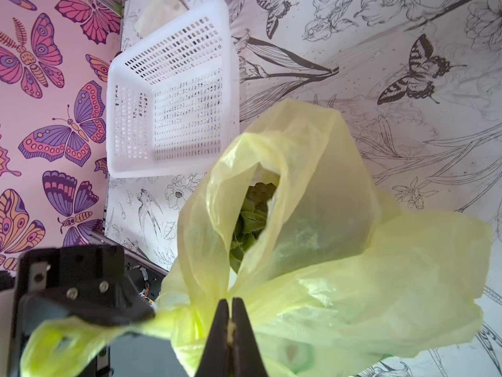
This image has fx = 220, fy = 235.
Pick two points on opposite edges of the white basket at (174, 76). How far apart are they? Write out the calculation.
True span ≈ 26.7 cm
Edges: (168, 23), (175, 174)
Apparent span = √((175 - 168)² + (174 - 23)²) = 151 px
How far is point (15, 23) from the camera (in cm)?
55.1
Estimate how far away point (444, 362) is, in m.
0.273
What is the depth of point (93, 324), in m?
0.121
